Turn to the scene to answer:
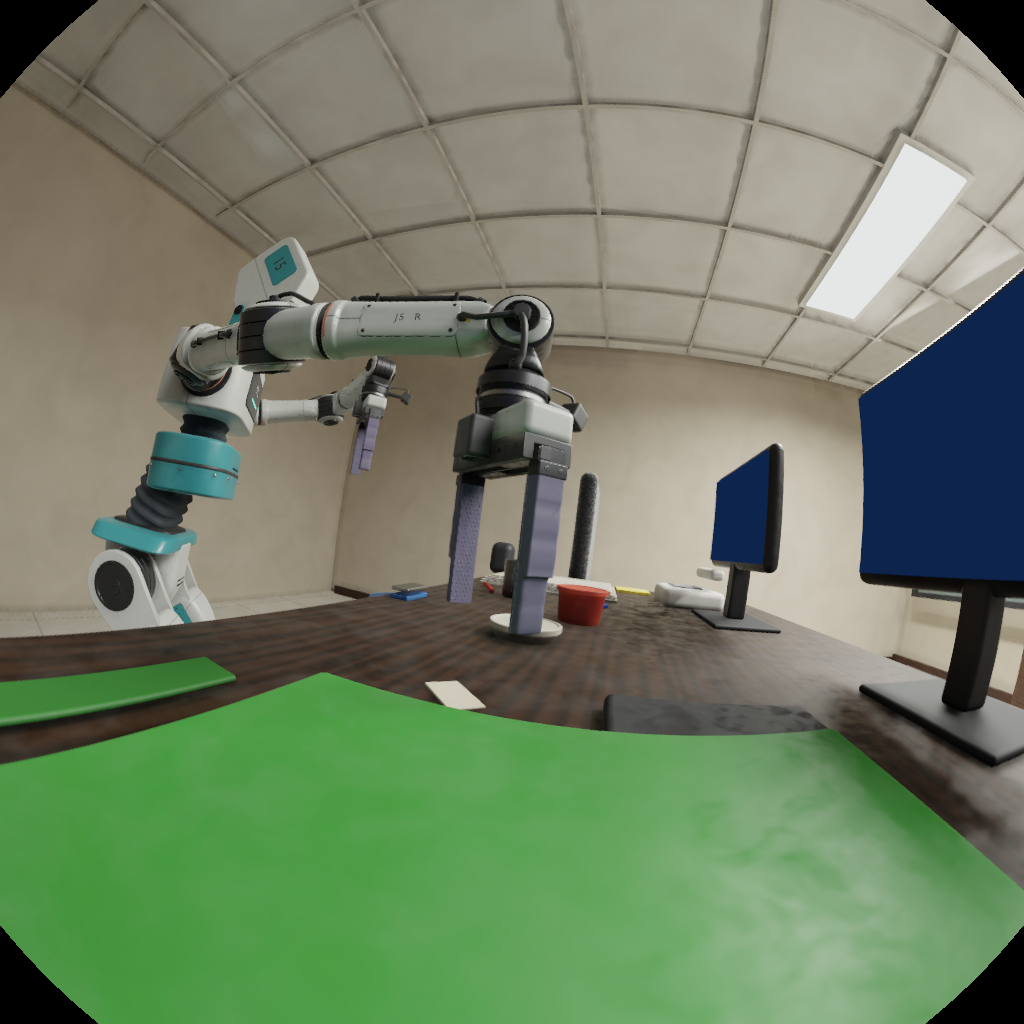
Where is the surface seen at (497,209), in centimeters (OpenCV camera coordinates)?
(-9.2, -191.1, 199.9)

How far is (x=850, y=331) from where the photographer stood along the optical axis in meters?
2.15

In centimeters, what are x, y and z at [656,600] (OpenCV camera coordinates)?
(49.5, 30.3, 127.5)

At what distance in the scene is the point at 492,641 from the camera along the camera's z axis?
0.54 m

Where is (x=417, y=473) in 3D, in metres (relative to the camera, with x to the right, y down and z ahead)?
(-0.980, -0.399, 4.022)

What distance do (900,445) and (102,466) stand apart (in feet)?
11.04

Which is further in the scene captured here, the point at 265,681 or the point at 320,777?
the point at 265,681

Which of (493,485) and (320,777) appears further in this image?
(493,485)

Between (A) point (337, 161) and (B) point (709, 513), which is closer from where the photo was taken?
(A) point (337, 161)

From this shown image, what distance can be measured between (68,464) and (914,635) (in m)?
7.00

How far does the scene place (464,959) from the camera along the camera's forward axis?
5.7cm

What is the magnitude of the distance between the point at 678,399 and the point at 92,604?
5.04 meters

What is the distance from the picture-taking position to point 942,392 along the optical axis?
0.869ft

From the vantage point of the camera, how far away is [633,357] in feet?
11.84

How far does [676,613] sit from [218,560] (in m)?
3.28

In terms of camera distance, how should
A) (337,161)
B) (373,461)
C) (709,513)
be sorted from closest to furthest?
1. (337,161)
2. (709,513)
3. (373,461)

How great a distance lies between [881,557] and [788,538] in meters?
3.39

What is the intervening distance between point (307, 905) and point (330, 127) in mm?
2664

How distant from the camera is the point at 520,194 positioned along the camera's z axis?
1.85m

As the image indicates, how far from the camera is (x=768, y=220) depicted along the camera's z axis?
1.55 m

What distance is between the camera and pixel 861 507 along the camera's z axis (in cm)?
290.4

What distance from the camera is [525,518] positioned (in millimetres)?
290

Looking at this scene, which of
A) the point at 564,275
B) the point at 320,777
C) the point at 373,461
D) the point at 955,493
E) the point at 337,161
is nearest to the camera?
the point at 320,777
